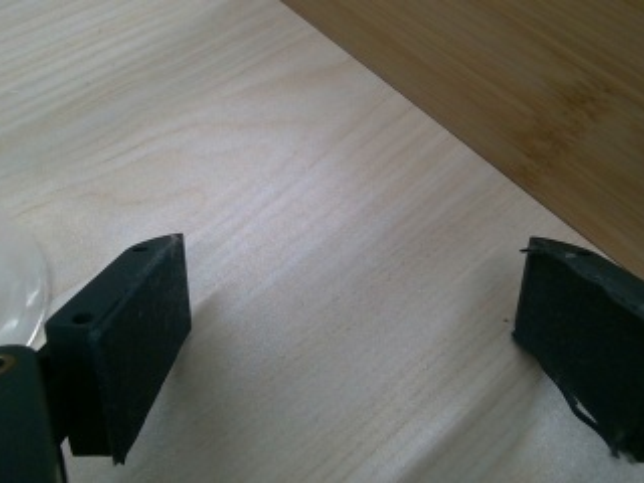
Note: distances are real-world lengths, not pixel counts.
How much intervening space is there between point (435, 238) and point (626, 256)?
47 millimetres

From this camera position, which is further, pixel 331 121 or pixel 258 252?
pixel 331 121

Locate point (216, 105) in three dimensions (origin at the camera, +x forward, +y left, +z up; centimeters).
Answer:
(13.8, 3.3, 4.3)

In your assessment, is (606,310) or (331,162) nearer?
(606,310)

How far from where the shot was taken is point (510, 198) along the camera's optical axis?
0.398ft

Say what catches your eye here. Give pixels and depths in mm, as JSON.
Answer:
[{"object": "box wall", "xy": [596, 111], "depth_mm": 94}]

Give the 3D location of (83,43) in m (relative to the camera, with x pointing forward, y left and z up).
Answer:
(0.152, 0.084, 0.070)

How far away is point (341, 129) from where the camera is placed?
0.133 metres

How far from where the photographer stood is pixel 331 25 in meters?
0.147

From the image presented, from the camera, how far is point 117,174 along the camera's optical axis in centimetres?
12.5

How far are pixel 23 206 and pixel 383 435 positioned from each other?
0.369 ft

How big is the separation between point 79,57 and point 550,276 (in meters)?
0.159

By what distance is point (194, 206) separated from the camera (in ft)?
0.394

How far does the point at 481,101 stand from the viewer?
0.117m

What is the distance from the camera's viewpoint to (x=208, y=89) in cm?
14.1

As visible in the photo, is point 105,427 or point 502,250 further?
point 502,250

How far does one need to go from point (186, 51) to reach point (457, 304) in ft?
0.400

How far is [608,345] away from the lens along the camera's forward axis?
0.070 m
